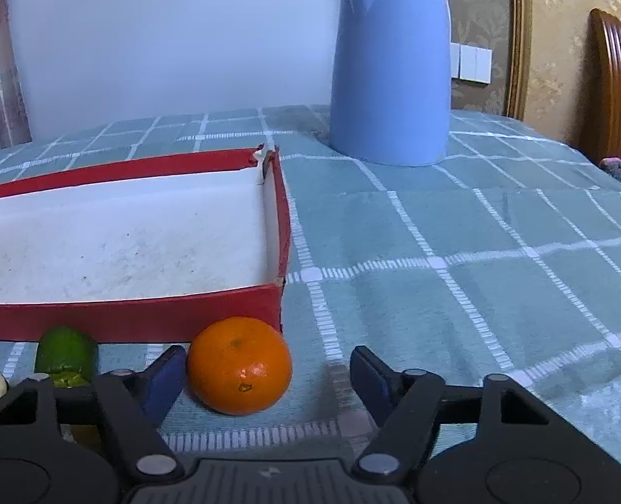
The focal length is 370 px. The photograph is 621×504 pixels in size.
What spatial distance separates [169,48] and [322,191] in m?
0.903

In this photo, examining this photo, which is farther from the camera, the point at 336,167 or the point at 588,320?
the point at 336,167

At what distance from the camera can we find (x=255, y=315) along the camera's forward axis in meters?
0.182

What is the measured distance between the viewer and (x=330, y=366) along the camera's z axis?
177 millimetres

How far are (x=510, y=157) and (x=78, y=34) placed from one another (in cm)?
122.9

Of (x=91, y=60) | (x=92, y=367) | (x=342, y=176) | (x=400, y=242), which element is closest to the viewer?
(x=92, y=367)

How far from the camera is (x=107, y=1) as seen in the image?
84.3 cm

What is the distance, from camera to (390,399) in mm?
97

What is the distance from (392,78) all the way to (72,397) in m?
0.391

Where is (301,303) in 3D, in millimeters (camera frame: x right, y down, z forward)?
(-5, 29, 214)

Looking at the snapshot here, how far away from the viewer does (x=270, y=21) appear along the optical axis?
2.917 ft

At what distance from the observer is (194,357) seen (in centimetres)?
14.7

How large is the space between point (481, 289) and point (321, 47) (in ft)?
2.973

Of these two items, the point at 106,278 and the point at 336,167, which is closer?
the point at 106,278

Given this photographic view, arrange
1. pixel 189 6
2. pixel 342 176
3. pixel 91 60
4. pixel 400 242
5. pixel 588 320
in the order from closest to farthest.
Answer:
pixel 588 320 → pixel 400 242 → pixel 342 176 → pixel 189 6 → pixel 91 60

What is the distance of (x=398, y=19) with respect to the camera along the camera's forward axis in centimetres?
33.1

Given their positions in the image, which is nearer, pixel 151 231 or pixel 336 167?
pixel 151 231

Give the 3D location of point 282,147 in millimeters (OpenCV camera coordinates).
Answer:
(-32, -127, 447)

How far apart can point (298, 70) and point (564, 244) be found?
88.2cm

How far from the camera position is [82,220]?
286 mm

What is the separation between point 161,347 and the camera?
183 mm

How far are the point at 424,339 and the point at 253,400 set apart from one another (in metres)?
0.098

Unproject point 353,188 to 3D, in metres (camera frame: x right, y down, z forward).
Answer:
(0.040, -0.059, 0.347)
